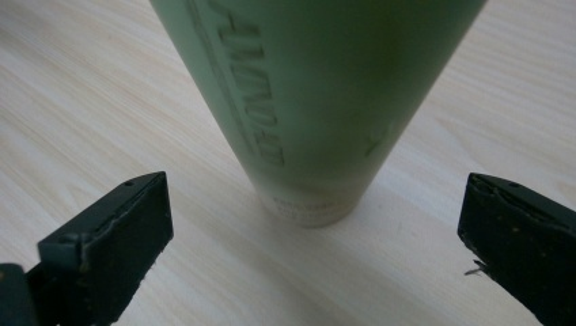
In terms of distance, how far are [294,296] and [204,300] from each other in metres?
0.055

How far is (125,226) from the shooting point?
0.223 feet

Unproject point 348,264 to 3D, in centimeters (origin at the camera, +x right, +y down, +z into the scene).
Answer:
(3.8, 6.4, 18.5)

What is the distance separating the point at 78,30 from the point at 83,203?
0.176 meters

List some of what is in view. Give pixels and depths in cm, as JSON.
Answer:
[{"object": "green bottle", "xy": [319, 102], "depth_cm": 7.0}]

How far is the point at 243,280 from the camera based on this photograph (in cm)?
18.4

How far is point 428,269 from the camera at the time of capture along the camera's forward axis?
181 millimetres

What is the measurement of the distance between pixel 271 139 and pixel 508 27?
0.271 meters

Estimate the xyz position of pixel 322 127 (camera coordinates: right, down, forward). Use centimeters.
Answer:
(1.0, -1.0, 8.0)

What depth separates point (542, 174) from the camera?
200mm

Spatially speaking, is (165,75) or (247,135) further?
(165,75)

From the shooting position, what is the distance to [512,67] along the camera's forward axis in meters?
0.234

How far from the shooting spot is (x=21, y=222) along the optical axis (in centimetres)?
20.7

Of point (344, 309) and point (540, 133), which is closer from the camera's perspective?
point (344, 309)

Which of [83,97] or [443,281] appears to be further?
[83,97]

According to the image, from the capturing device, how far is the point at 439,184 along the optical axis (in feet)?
0.660

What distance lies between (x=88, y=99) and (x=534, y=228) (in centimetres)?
29.3

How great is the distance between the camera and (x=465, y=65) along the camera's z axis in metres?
0.236
